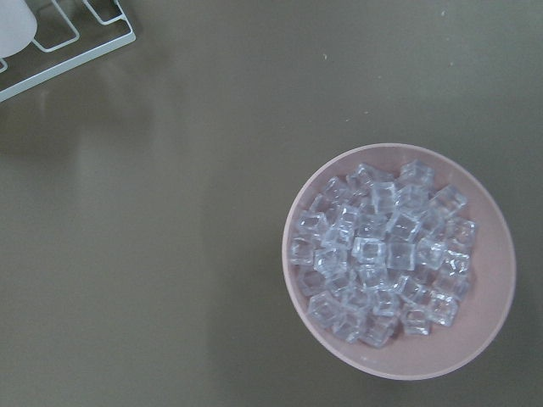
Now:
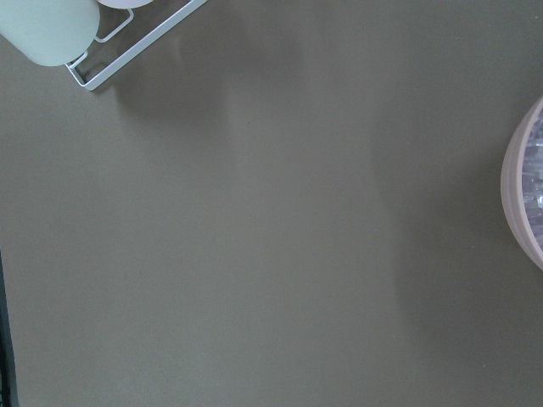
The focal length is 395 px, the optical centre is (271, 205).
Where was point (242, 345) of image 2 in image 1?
[47, 384]
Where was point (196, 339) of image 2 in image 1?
[2, 375]
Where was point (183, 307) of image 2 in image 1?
out of view
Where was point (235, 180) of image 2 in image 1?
[72, 221]
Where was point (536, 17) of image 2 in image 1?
[346, 119]
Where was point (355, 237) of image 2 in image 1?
[175, 286]
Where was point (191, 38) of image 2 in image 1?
[58, 93]
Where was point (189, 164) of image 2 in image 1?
[32, 202]
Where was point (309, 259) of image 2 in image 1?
[128, 303]
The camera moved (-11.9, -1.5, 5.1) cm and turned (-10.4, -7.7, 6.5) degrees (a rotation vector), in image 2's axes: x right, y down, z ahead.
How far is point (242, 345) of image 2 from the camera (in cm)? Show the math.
In image 1: (47, 384)
Lens distortion: small
Corrected for the turn = (47, 384) rotated by (10.4, 7.7, -6.5) degrees = (139, 314)
Parallax in x = 139 - 242 = -103 px
Pixels from centre = 139 - 271 = -132 px
Depth = (focal length * move right - pixels from centre * move ahead) / parallax = (395 * (-11.9) - (-132) * 5.1) / (-103) = (-4700.5 - (-673.2)) / (-103) = -4027.3 / (-103) = 39.1 cm
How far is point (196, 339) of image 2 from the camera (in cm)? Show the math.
In image 1: (2, 375)
Lens distortion: small
Corrected for the turn = (2, 375) rotated by (10.4, 7.7, -6.5) degrees = (101, 309)
Parallax in x = 101 - 196 = -95 px
Pixels from centre = 101 - 271 = -170 px
Depth = (focal length * move right - pixels from centre * move ahead) / parallax = (395 * (-11.9) - (-170) * 5.1) / (-95) = (-4700.5 - (-867)) / (-95) = -3833.5 / (-95) = 40.4 cm
